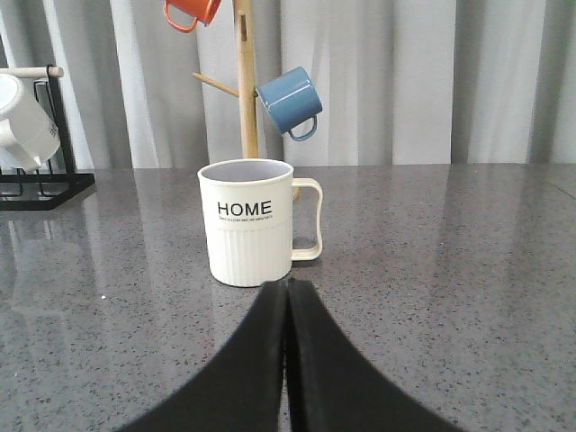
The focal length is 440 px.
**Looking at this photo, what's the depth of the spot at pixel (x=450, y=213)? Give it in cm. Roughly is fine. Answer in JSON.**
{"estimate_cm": 54}

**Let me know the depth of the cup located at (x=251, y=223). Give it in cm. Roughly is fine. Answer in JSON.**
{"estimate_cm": 36}

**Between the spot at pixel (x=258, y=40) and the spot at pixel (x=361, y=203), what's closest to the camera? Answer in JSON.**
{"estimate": "spot at pixel (x=361, y=203)"}

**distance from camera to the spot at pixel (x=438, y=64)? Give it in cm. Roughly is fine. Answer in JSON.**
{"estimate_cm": 68}

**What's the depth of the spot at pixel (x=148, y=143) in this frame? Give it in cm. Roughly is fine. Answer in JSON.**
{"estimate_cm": 77}

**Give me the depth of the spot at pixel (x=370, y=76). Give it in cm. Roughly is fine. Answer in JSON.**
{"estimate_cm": 71}

